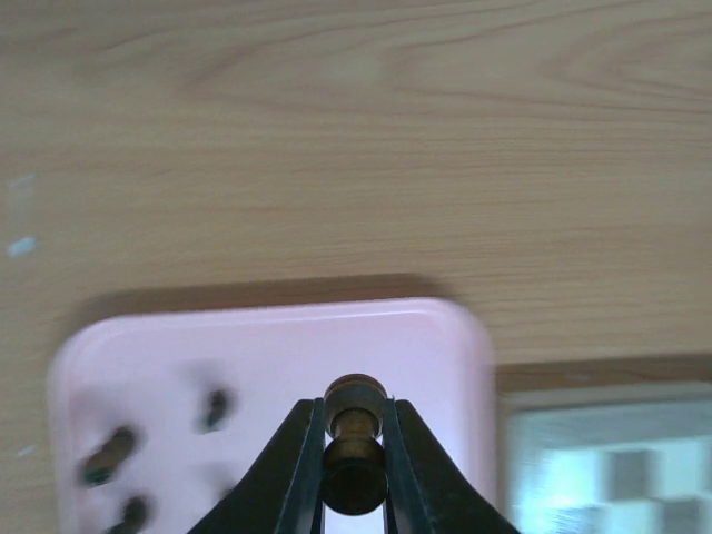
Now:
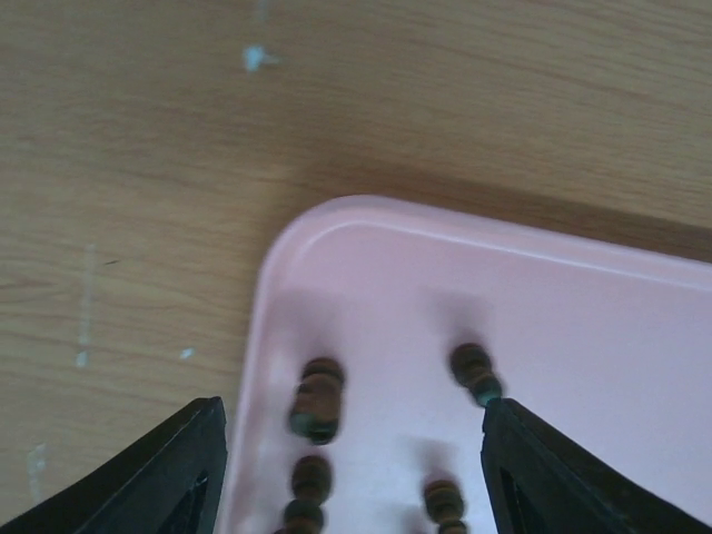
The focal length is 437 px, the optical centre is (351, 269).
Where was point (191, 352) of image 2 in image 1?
[32, 448]
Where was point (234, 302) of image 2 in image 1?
[49, 405]
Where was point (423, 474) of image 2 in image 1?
[214, 489]
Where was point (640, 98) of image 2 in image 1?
[275, 210]
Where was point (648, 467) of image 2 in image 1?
hidden
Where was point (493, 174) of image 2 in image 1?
[198, 279]
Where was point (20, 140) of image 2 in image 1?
out of view
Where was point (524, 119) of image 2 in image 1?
[207, 241]
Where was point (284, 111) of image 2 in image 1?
[50, 275]
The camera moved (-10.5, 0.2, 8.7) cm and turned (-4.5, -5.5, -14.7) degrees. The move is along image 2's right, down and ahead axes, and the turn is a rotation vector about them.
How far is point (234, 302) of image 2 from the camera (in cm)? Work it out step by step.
In image 1: (49, 405)
Lens distortion: small
With the camera's turn undone = (49, 405) rotated by (4.5, 5.5, 14.7) degrees = (92, 292)
Shift in x = 92 - 234 = -142 px
Pixels from centre = 92 - 351 = -259 px
Depth = (focal length · move right - pixels from centre · move ahead) / shift = (437 · (-10.5) - (-259) · 8.7) / (-142) = (-4588.5 - (-2253.3)) / (-142) = -2335.2 / (-142) = 16.4 cm
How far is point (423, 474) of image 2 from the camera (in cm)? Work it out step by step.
In image 1: (214, 489)
Lens distortion: small
With the camera's turn undone = (214, 489) rotated by (4.5, 5.5, 14.7) degrees = (218, 408)
Shift in x = 218 - 423 = -205 px
Pixels from centre = 218 - 351 = -133 px
Depth = (focal length · move right - pixels from centre · move ahead) / shift = (437 · (-10.5) - (-133) · 8.7) / (-205) = (-4588.5 - (-1157.1)) / (-205) = -3431.4 / (-205) = 16.7 cm
